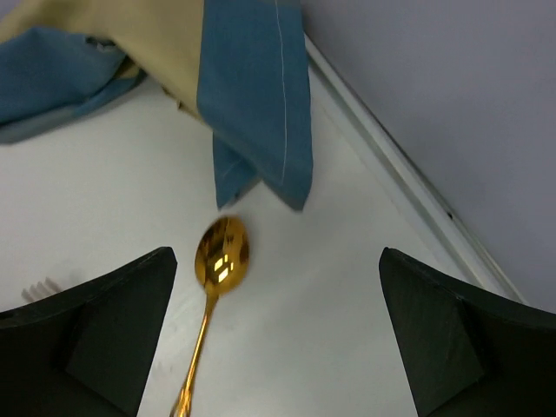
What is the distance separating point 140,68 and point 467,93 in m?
0.28

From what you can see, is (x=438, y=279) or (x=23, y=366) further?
(x=438, y=279)

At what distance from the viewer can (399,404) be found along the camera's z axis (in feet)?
0.90

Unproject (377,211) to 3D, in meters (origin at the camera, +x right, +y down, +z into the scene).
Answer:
(0.091, 0.004, 0.303)

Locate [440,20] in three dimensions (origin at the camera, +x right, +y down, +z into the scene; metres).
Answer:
(0.111, -0.126, 0.228)

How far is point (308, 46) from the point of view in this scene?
1.111ft

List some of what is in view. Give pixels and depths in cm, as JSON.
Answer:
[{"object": "spoon", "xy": [223, 253], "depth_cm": 26.5}]

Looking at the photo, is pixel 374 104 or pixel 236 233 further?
pixel 374 104

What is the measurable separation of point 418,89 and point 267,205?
0.16m

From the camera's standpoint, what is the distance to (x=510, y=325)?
65 mm

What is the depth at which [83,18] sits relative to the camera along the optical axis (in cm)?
26.5

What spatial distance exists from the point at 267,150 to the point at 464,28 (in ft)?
0.49

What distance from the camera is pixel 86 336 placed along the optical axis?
0.08 m

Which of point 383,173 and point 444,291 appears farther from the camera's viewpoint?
point 383,173

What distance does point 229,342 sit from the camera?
10.90 inches

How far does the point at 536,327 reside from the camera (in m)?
0.06

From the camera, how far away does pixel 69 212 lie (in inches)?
11.38

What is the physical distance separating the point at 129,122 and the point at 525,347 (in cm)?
31.9
